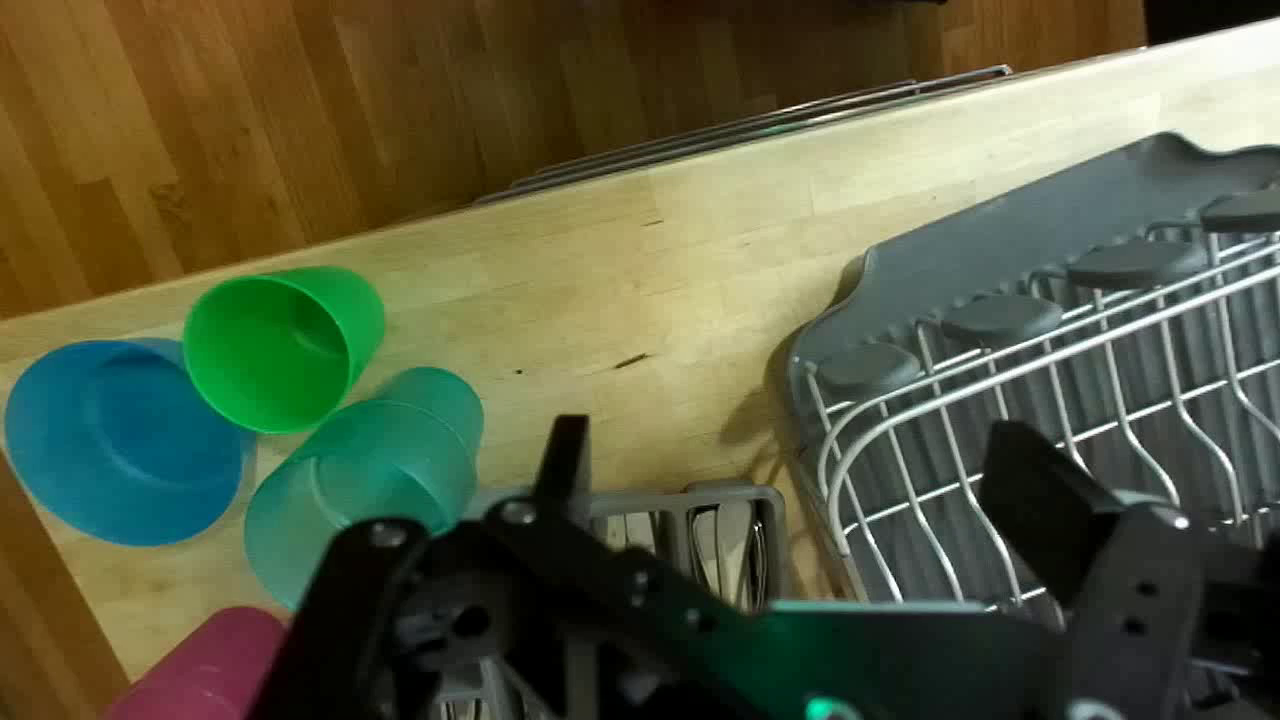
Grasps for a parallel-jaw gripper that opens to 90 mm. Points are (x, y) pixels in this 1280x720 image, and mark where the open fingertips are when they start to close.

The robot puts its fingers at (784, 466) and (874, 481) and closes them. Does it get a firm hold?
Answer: Yes

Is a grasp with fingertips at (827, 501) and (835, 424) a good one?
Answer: No

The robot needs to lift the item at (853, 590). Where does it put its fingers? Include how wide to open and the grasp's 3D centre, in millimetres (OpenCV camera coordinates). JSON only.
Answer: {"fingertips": [[804, 472], [853, 474]], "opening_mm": 27, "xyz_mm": [101, 61, 403]}

